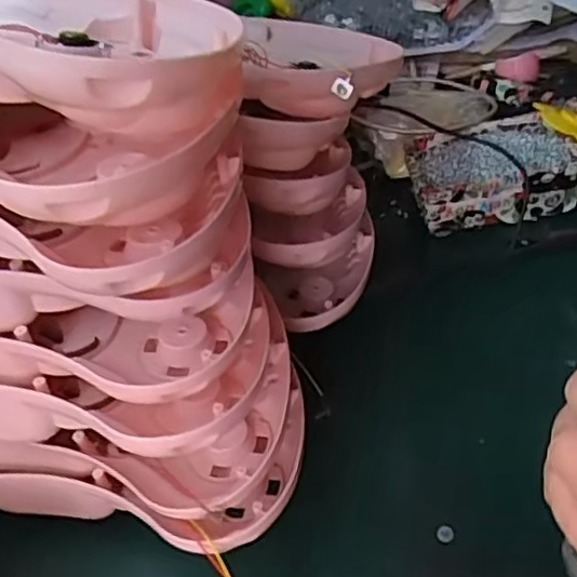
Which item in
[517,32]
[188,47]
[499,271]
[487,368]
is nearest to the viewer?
[188,47]

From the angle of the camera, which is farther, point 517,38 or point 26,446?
point 517,38

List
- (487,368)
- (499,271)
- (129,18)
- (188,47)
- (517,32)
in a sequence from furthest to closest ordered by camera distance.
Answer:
(517,32) → (499,271) → (487,368) → (129,18) → (188,47)

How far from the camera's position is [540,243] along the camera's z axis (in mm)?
605

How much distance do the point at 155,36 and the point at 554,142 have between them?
381 millimetres

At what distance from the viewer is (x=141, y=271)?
30.1 cm

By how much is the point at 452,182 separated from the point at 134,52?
30.4 cm

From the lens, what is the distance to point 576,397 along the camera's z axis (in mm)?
211

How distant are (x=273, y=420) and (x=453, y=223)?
0.29 m

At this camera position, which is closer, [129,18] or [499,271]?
[129,18]

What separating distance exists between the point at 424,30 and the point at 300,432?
0.56 m

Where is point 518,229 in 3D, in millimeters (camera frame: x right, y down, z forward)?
(209, -54, 626)

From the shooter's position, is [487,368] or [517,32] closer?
[487,368]

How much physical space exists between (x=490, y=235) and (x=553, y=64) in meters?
0.30

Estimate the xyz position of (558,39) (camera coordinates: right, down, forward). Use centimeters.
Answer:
(30.5, -28.1, 77.8)

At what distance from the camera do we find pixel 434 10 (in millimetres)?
817

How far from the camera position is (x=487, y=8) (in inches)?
31.09

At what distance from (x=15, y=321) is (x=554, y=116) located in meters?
0.49

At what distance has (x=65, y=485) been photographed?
439 mm

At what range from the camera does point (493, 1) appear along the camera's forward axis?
30.72 inches

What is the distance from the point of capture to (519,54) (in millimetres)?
807

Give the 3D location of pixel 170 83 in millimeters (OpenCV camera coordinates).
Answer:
(-46, -80, 273)

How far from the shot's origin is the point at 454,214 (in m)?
0.63
